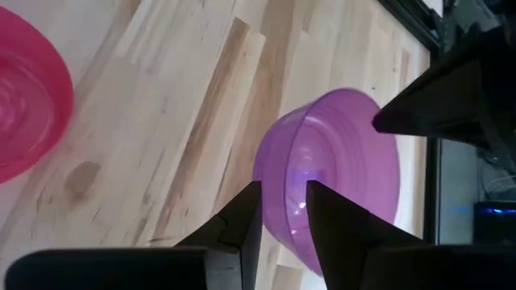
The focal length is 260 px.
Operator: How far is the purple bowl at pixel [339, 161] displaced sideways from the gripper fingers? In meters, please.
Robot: 0.05 m right, more or less.
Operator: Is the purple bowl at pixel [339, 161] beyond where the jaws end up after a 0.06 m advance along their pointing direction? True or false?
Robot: True
